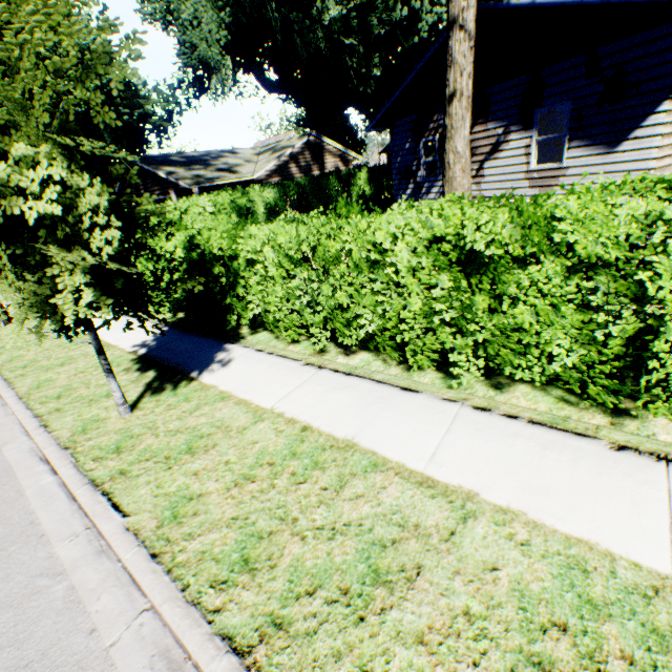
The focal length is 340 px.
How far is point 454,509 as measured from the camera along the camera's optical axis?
2855mm

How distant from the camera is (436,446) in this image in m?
3.52

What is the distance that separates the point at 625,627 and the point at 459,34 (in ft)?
33.2

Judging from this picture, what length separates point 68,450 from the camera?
4492mm

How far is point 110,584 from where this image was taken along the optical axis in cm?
289

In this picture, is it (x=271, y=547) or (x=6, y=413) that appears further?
(x=6, y=413)

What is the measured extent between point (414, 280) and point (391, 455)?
214 cm

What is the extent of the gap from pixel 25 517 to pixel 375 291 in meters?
4.93

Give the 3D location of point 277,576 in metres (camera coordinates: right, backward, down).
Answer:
(-0.45, -2.60, 1.87)

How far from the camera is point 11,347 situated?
9.99ft

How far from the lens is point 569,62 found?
8.64 metres

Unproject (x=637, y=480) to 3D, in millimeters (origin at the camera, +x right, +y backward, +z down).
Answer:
(2541, -2828, 1215)

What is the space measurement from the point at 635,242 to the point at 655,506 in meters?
2.13

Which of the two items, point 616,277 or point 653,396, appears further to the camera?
point 653,396

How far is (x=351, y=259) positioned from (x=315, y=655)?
4.13 meters

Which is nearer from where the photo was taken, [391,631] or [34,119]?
[391,631]

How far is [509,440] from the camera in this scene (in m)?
3.43

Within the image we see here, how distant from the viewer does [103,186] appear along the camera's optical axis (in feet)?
10.1

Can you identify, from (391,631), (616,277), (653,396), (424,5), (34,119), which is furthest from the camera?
(424,5)

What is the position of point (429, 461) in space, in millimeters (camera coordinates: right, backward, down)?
(940, -3361, 1255)

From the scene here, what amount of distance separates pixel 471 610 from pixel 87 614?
2958 millimetres

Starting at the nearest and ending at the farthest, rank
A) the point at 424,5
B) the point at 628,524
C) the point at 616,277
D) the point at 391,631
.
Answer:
the point at 391,631
the point at 628,524
the point at 616,277
the point at 424,5

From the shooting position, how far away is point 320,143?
25359 millimetres
